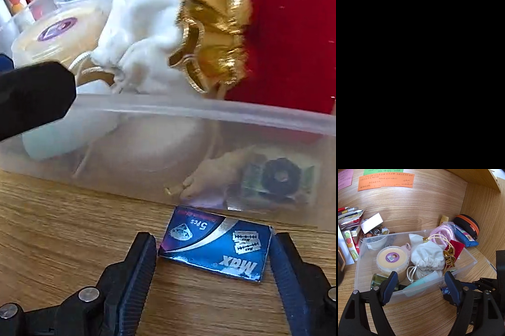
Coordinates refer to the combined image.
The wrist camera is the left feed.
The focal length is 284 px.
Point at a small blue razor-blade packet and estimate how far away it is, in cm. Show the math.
Position in the image: (215, 251)
Endpoints: (164, 232), (267, 256)
Size in pixels = √((267 − 164)² + (256 − 232)²) = 106 px
True size ≈ 4.8 cm
Depth = focal length × true size / size in pixels = 284 × 4.8 / 106 = 12.9 cm
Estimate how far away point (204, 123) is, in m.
0.08
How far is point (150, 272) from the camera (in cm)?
10.7
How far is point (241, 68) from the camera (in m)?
0.10
